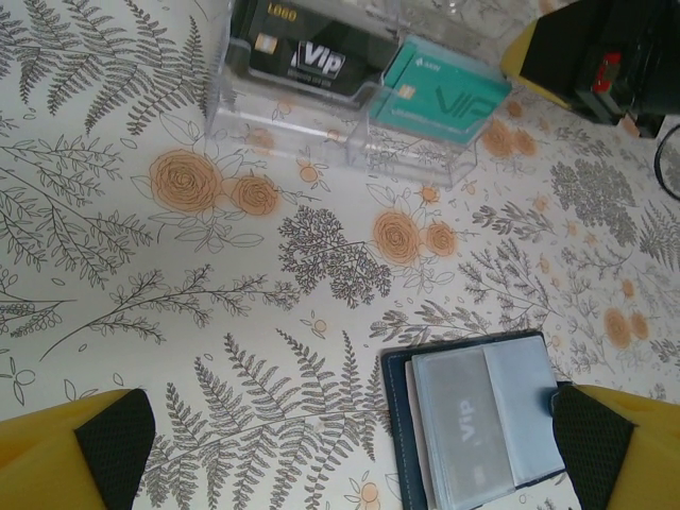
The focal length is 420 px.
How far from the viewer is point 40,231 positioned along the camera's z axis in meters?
0.199

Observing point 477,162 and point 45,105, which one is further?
point 477,162

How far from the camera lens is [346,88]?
0.859ft

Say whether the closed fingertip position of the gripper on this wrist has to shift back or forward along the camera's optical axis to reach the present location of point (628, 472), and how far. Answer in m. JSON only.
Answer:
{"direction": "back", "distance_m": 0.023}

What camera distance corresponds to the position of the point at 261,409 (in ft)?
0.732

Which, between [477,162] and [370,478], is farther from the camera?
[477,162]

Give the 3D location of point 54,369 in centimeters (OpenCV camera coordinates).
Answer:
(-13.1, 5.2, 18.6)

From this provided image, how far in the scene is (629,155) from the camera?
517 mm

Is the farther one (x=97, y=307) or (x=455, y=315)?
(x=455, y=315)

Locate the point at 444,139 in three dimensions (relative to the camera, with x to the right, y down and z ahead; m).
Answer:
(0.078, -0.089, 0.317)

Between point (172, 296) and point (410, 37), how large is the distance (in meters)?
0.200

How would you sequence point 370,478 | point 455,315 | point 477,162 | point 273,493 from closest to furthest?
point 273,493, point 370,478, point 455,315, point 477,162

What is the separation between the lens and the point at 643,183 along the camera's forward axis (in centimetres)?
51.3

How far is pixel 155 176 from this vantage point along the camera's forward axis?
232mm

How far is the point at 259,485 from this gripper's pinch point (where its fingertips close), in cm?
15.2

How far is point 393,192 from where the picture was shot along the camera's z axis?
1.025 feet

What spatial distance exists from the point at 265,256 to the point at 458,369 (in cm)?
14.9

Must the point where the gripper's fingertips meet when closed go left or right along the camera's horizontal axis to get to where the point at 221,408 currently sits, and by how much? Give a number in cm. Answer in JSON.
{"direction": "left", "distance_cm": 6.5}

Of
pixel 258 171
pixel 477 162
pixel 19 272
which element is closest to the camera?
pixel 19 272

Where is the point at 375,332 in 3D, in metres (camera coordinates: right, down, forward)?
(0.021, 0.050, 0.270)

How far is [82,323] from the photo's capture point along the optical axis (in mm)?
196

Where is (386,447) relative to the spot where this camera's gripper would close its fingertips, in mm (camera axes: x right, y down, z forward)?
(24, 82, 157)

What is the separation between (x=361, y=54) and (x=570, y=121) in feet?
1.111

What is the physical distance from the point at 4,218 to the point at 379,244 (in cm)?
21.0

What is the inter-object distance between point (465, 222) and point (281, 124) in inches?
6.55

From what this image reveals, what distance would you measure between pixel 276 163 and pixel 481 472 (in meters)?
0.241

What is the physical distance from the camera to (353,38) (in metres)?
0.235
